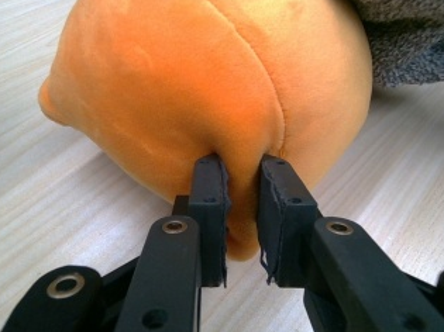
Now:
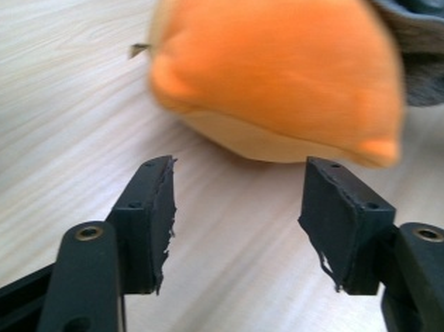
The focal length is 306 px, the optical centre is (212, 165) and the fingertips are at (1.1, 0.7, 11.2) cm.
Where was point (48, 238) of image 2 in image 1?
[28, 260]
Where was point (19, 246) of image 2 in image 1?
out of view
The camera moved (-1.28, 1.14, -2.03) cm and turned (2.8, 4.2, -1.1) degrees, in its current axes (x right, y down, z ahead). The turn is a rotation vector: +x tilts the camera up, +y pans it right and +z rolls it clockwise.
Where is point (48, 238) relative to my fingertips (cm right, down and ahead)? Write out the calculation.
Match in image 1: (28, 260)
Lens distortion: small
Without the rotation = (28, 260) rotated by (-2.8, -4.2, 1.1) degrees = (-10, 278)
Disparity in x = -10 − 48 = -58 px
Pixels from centre = -10 − 212 = -222 px
Depth = (focal length × move right − pixels from centre × move ahead) / disparity = (306 × (-1.28) − (-222) × (-2.03)) / (-58) = (-391.68 − 450.66) / (-58) = -842.34 / (-58) = 14.5 cm
Right of the camera = (x − centre x) × depth / focal length = (48 − 212) × 14.5 / 306 = -7.8 cm
Down from the camera = (y − centre y) × depth / focal length = (238 − 165) × 14.5 / 306 = 3.5 cm
From the fingertips = (right, down, depth) − fingertips = (-7.8, 3.5, 14.5) − (1.1, 0.7, 11.2) = (-8.9, 2.8, 3.3) cm
Between the fingers? no
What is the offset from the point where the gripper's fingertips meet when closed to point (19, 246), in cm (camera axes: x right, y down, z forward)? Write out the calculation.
Match in image 1: out of view, so can't triangulate
Depth ≈ 14.0 cm
Right of the camera = (x − centre x) × depth / focal length = (19 − 212) × 14.0 / 306 = -8.8 cm
Down from the camera = (y − centre y) × depth / focal length = (246 − 165) × 14.0 / 306 = 3.7 cm
From the fingertips = (right, down, depth) − fingertips = (-8.8, 3.7, 14.0) − (1.1, 0.7, 11.2) = (-9.9, 3.0, 2.8) cm
Between the fingers? no
